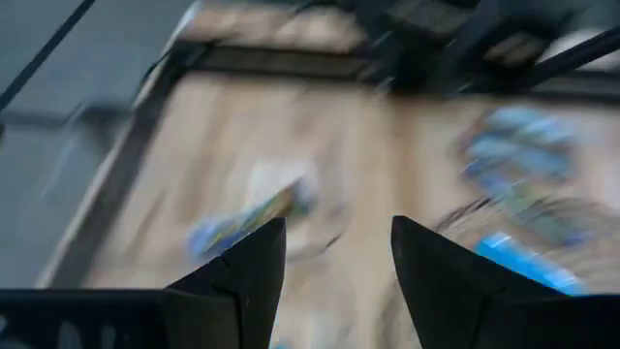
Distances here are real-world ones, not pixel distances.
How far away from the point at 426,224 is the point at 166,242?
0.286 meters

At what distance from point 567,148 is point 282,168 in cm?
37.9

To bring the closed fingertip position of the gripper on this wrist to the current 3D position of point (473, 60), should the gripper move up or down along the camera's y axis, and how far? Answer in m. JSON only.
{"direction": "up", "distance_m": 0.112}

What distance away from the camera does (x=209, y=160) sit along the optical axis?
389 millimetres

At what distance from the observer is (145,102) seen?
404mm

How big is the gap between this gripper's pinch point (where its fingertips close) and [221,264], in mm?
49

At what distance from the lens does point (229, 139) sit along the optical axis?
408 millimetres

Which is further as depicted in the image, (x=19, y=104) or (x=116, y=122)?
(x=19, y=104)

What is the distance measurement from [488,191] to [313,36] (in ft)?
1.153

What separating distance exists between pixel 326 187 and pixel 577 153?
1.118 feet

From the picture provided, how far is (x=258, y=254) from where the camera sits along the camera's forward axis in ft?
0.250

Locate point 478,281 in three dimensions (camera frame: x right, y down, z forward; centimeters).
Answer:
(3.3, 2.1, 6.2)

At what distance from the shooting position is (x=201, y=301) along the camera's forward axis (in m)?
0.044

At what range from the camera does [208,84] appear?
1.507 feet

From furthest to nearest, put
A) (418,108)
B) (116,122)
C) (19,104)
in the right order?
(19,104), (418,108), (116,122)

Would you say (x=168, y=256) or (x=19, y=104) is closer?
(x=168, y=256)

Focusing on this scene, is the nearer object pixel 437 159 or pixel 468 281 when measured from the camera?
pixel 468 281

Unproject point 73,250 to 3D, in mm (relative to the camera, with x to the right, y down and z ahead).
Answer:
(-233, 71, 302)

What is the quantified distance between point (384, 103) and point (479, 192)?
0.175 m

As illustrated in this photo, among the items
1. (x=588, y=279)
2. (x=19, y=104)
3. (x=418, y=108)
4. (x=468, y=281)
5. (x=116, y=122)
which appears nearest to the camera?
(x=468, y=281)

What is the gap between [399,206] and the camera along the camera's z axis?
0.366 m

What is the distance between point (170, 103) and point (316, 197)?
0.249 m

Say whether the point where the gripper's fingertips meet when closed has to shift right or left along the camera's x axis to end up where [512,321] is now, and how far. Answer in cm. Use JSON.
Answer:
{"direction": "right", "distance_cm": 2.3}

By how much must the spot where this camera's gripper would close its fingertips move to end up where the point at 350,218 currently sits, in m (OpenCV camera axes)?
(0.033, 0.027, 0.247)

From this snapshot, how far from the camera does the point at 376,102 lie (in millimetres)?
451

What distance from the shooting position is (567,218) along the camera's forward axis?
35.4 cm

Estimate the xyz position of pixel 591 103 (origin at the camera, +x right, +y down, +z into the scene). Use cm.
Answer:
(41.8, -11.2, 46.5)
